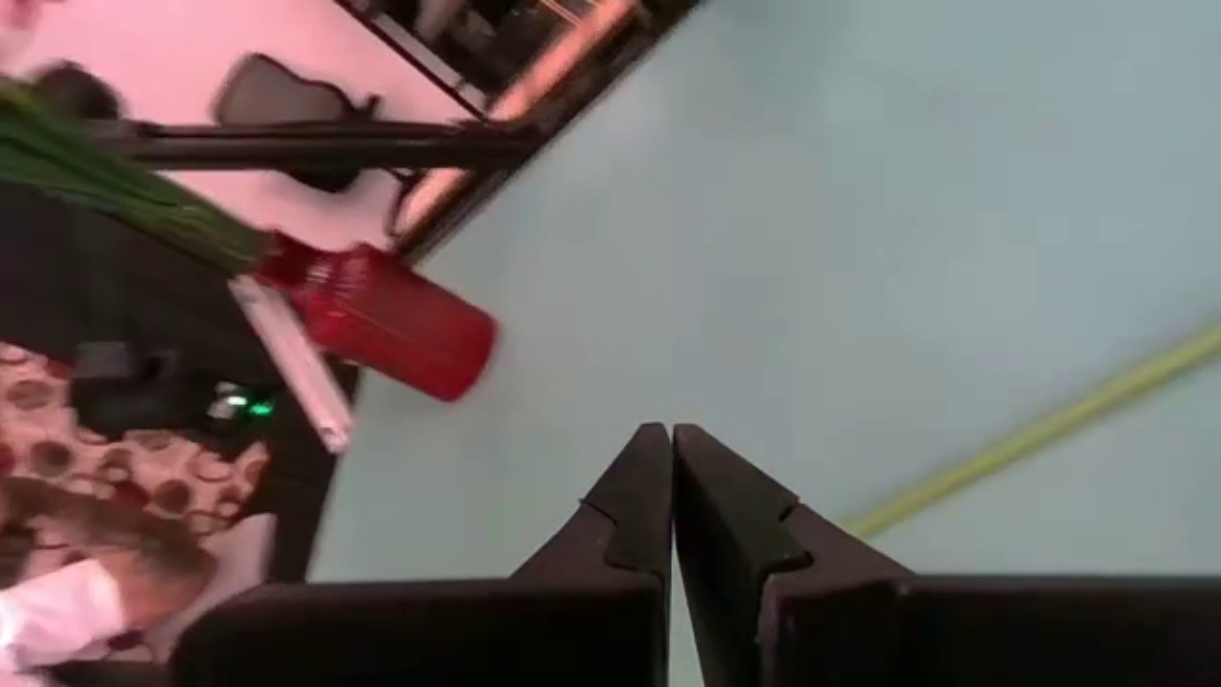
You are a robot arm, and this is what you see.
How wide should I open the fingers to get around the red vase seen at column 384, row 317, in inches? It measures about 2.1 inches.
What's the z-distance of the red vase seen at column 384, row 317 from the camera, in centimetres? Close to 30.9 centimetres.
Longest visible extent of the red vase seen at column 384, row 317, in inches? Roughly 4.6 inches at its longest.
